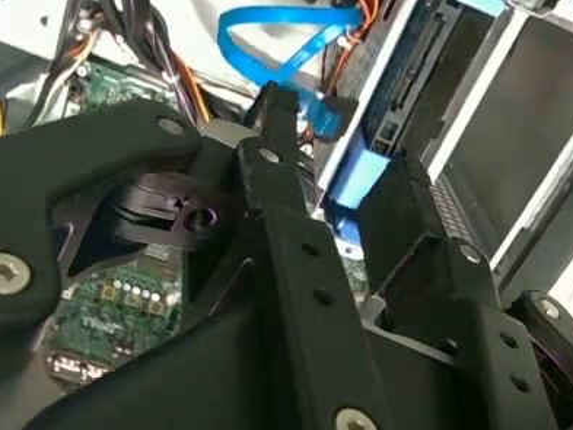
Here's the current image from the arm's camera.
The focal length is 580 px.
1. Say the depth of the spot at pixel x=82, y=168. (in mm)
90mm.
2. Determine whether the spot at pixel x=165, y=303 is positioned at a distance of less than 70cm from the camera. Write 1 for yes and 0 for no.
1
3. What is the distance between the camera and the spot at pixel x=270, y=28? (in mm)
364mm.
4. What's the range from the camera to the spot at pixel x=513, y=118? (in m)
0.311m.
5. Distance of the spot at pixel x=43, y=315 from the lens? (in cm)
6.8cm.
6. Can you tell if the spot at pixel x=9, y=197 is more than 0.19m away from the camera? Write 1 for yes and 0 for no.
0
